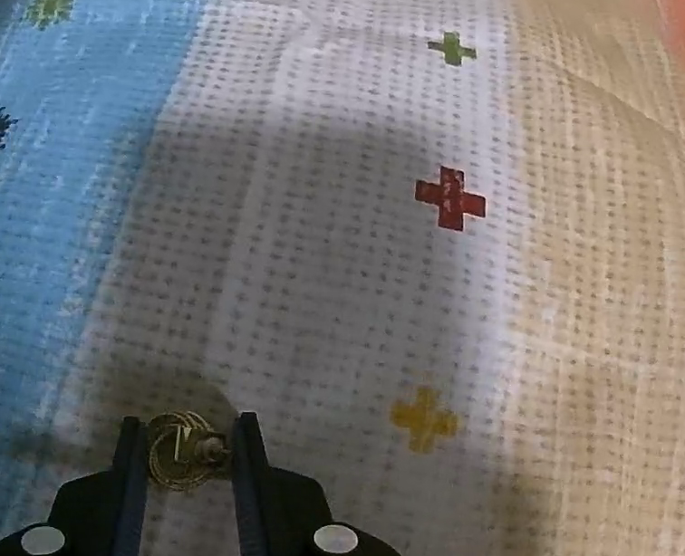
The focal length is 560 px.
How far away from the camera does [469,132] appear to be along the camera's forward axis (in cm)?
16.0

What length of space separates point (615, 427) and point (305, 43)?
0.472 feet

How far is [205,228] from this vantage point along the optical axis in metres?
0.136

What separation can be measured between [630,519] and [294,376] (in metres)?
0.096

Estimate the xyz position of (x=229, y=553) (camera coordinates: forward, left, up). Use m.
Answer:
(0.106, 0.021, -0.059)

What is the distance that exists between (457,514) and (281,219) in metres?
0.083

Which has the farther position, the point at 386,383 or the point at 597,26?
the point at 597,26

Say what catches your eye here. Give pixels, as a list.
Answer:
- gold ring-shaped earring (187,451)

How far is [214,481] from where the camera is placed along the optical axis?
0.369ft

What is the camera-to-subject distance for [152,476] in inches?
4.34

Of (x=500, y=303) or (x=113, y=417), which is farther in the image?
(x=500, y=303)

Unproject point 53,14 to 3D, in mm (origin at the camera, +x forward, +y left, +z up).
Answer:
(167, 99, 99)

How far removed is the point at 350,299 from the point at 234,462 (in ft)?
0.156

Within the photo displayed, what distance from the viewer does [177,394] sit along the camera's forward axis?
0.119m

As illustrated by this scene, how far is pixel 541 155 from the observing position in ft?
0.528

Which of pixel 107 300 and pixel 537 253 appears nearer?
pixel 107 300

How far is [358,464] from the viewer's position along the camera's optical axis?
0.118 m

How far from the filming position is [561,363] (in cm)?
13.5
